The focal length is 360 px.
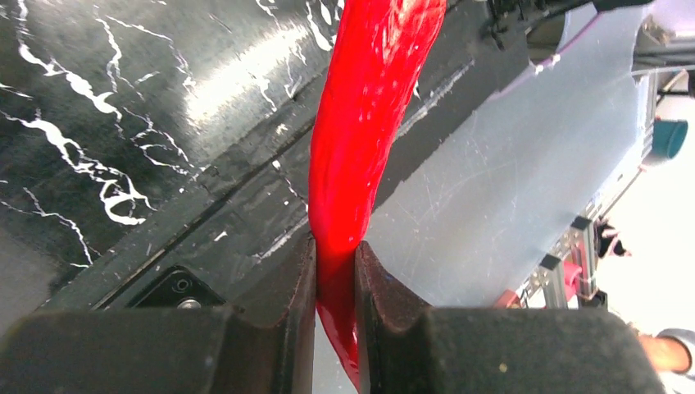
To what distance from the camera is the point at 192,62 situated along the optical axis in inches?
9.66

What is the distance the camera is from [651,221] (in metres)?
2.086

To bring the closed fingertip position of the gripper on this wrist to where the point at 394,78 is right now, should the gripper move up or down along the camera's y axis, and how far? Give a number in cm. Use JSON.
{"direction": "up", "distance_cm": 5.4}

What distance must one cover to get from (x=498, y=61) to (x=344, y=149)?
1.286 ft

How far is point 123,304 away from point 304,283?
0.248 m

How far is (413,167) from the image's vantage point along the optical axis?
0.397m

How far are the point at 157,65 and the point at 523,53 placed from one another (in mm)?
422

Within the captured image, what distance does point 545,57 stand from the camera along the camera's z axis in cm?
47.2

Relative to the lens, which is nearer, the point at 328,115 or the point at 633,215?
the point at 328,115

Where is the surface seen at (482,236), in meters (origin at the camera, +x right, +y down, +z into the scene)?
(0.209, 0.054, 0.524)

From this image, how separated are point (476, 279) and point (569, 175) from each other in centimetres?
26.3

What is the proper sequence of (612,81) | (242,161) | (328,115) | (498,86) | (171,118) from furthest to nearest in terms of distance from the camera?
(612,81), (498,86), (242,161), (171,118), (328,115)

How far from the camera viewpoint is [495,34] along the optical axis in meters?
0.402

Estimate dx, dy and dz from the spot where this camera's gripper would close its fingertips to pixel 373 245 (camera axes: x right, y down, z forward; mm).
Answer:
(39, 32, 252)

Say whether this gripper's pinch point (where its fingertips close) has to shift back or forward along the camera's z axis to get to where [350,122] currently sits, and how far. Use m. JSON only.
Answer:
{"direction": "back", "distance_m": 0.039}

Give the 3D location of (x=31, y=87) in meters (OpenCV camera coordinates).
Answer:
(-0.180, -0.066, 0.203)

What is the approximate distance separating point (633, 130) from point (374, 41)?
0.864 metres

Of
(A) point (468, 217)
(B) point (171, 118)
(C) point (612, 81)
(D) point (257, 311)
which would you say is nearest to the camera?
(D) point (257, 311)

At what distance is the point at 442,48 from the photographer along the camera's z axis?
0.372 meters

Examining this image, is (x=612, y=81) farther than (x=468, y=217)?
Yes

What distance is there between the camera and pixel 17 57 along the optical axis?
19.7 cm

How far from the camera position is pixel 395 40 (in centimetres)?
10.1

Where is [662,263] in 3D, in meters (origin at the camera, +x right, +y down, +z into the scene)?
(1.770, 0.344, 1.925)

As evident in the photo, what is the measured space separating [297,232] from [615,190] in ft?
2.566

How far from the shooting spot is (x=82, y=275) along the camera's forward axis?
0.820 ft

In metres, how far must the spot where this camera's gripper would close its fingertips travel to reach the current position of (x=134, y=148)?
0.176

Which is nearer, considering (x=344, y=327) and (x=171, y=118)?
(x=344, y=327)
